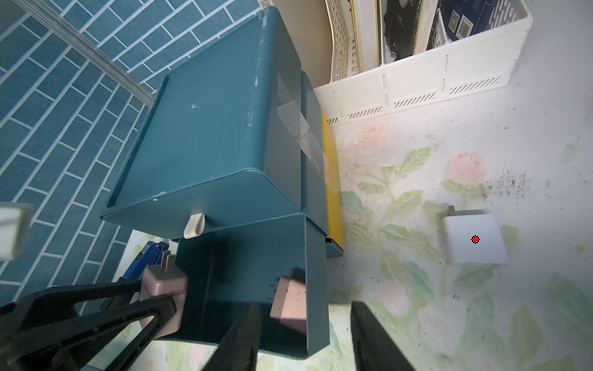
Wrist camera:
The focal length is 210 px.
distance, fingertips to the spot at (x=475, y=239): 23.7 cm.
